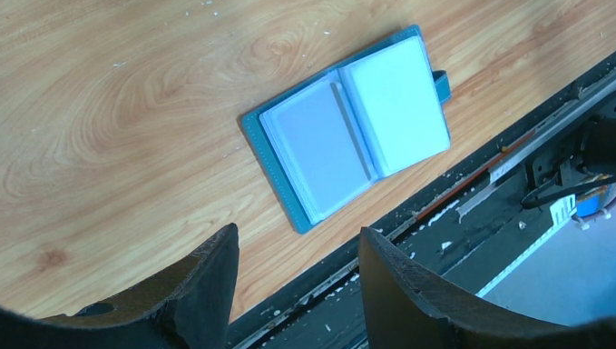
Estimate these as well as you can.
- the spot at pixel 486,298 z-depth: 435 millimeters.
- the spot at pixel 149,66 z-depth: 242 millimeters.
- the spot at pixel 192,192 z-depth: 268 millimeters.
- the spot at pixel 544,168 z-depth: 430 millimeters.
